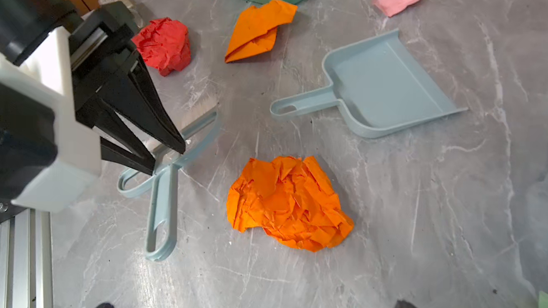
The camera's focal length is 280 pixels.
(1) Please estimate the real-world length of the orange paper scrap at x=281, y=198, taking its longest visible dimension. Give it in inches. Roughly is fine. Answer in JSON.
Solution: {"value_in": 5}
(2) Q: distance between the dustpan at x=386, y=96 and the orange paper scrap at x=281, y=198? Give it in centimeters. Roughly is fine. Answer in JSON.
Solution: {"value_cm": 17}
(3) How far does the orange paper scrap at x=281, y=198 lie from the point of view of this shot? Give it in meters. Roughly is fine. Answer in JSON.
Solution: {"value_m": 0.28}
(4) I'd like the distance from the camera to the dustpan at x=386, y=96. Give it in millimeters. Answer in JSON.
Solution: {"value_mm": 319}
